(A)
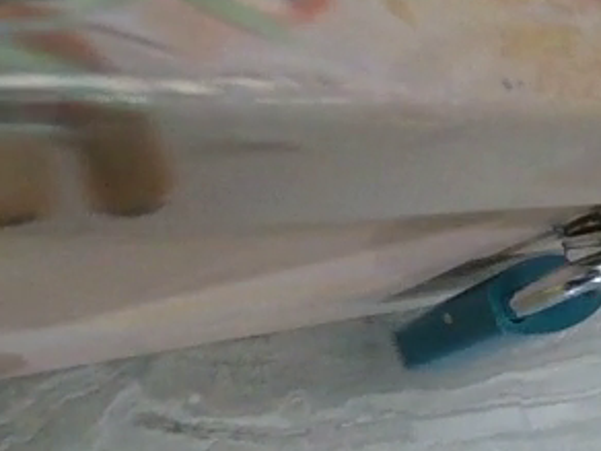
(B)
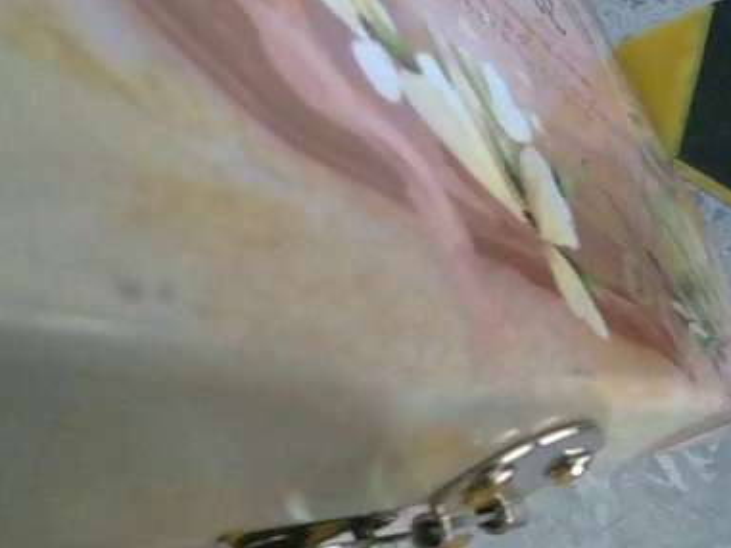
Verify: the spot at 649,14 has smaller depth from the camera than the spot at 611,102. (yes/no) No.
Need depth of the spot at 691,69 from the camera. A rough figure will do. 178 millimeters.
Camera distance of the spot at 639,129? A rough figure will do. 155 millimeters.
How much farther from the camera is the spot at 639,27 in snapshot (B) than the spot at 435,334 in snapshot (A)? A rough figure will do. 522 millimeters.
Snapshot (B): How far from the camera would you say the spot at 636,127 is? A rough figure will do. 150 millimeters.
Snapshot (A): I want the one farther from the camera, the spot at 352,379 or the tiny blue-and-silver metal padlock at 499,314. The spot at 352,379.
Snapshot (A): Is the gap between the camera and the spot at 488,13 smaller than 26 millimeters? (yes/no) No.
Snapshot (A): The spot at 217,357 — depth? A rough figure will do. 132 millimeters.
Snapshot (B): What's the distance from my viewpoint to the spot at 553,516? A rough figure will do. 240 millimeters.
